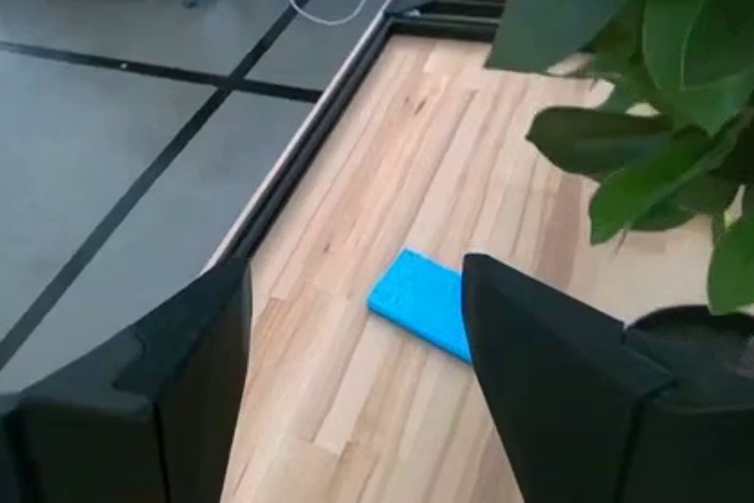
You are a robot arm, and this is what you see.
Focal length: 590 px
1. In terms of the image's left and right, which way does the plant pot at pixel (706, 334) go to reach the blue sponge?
left
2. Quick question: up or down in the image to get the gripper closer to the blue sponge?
down
